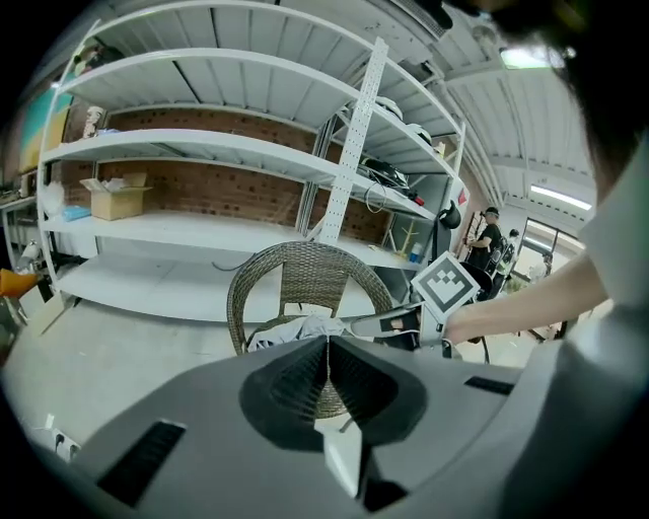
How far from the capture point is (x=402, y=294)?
1.435 meters

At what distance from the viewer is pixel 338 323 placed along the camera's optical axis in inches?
23.68

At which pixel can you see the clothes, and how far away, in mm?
(304, 329), 501 mm

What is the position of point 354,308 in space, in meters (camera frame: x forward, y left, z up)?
(1.173, -0.241, -0.369)

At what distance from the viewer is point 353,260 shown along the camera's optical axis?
0.642 metres

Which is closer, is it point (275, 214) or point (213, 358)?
point (213, 358)

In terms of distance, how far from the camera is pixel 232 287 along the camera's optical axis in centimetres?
39.4

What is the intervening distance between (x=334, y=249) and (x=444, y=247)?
3.044 feet

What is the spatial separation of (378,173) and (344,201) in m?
0.391

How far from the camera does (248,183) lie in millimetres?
1062

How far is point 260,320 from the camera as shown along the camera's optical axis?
0.797 meters

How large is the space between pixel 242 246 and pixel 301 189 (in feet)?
2.705

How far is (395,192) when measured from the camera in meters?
0.802

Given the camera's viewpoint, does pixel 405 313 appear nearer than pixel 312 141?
Yes

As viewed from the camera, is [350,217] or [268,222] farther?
[350,217]

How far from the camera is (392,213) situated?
5.256 ft

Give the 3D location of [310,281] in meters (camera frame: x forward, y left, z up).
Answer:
(0.633, 0.054, -0.080)

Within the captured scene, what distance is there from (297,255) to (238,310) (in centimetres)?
29.9
